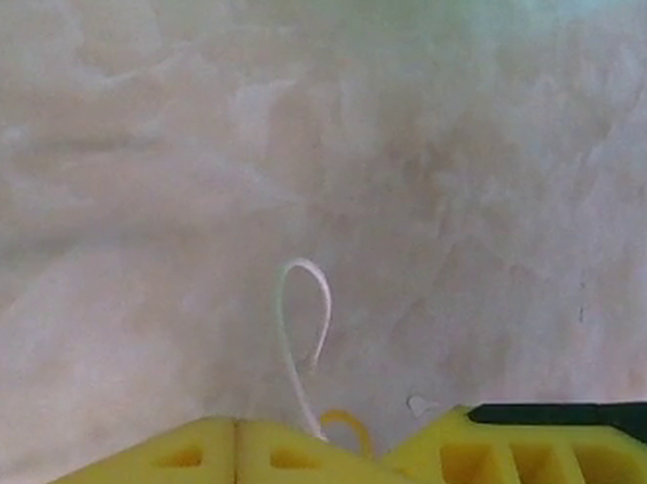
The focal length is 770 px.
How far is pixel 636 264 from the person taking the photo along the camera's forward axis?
358 mm

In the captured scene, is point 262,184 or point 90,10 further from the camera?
point 262,184

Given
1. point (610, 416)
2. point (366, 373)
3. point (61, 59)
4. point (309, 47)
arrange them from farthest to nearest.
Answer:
point (366, 373) > point (309, 47) > point (610, 416) > point (61, 59)

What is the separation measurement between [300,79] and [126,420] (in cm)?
8.8

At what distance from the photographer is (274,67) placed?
0.581 ft

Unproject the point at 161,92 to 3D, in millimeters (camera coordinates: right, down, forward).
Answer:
(-33, -30, 152)

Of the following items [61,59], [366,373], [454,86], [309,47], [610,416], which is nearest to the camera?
[61,59]

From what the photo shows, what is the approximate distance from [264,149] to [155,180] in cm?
3.2

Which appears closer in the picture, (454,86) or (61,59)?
(61,59)

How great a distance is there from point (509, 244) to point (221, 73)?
13.7 centimetres

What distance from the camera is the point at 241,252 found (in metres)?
0.171

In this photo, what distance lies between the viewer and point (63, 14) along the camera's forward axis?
0.134 meters

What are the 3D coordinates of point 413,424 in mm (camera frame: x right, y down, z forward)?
(25, 51, 225)

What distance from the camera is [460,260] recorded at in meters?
0.243

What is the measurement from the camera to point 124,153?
0.145m

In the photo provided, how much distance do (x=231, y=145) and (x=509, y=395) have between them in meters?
0.147

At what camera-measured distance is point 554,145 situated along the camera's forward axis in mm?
293

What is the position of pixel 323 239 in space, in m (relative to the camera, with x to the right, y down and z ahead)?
(0.000, -0.001, 0.192)

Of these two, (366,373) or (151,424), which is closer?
(151,424)

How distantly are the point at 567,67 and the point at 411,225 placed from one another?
0.401 ft

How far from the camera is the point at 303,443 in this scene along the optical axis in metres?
0.086

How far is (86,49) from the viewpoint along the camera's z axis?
0.452ft

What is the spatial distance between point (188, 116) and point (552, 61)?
0.179 m
